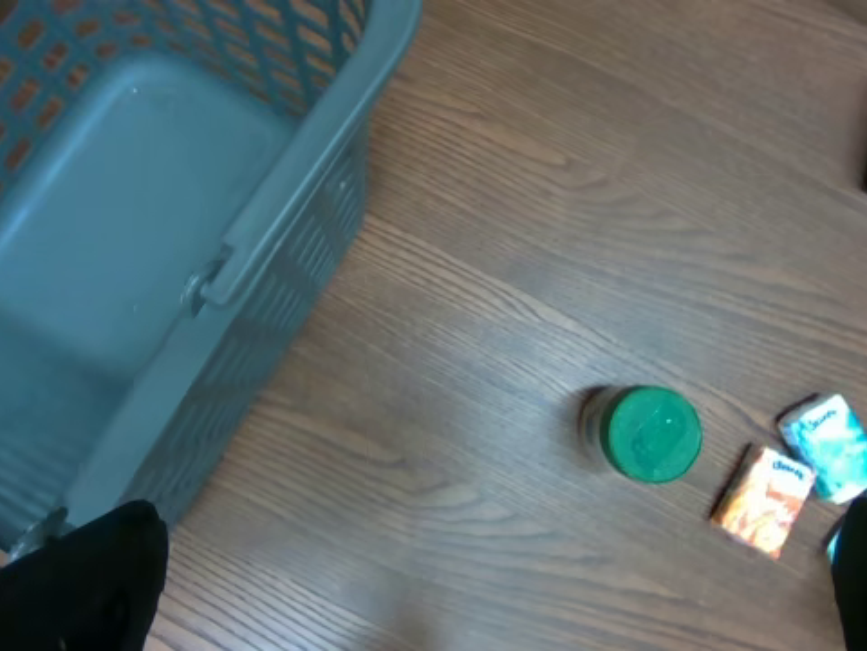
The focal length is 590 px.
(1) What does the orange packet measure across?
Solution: It's about 2.2 inches across.
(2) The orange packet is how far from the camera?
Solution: I'd say 17.8 inches.
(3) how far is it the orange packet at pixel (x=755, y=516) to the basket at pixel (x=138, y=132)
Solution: It comes to 22.8 inches.
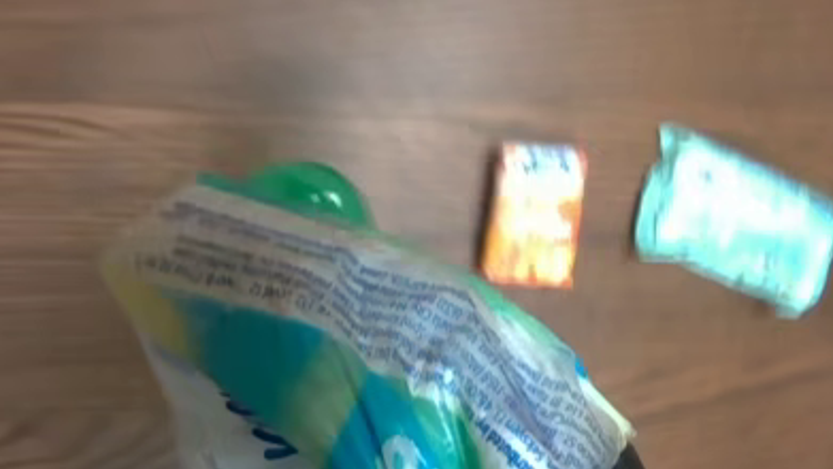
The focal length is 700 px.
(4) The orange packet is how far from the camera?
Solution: I'd say 14.9 inches.
